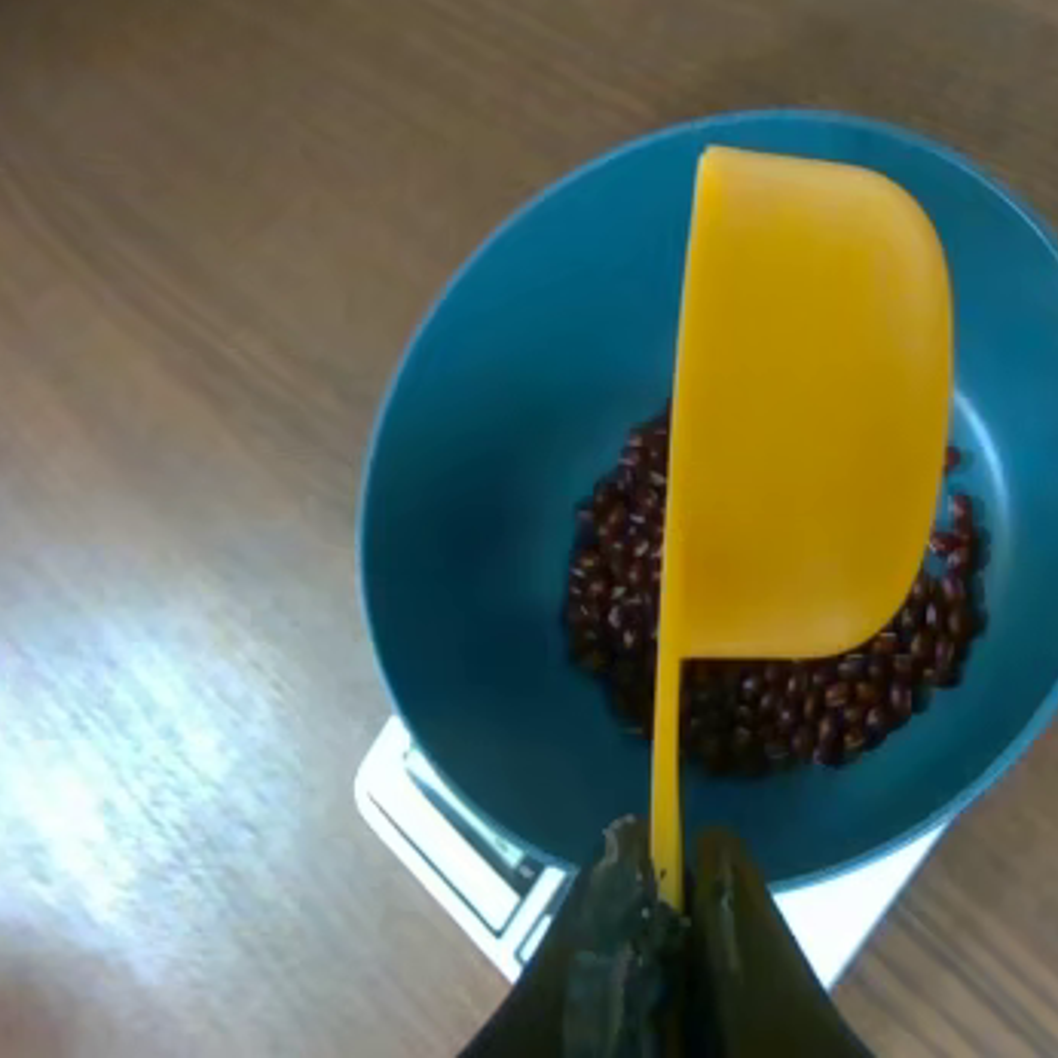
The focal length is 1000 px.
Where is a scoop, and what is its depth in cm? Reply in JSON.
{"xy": [808, 399], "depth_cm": 10.5}
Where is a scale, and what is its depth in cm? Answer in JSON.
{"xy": [490, 885], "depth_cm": 29.2}
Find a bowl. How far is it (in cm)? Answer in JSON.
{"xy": [530, 380], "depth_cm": 26.8}
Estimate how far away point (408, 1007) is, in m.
0.309
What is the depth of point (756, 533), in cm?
10.6
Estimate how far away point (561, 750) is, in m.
0.237
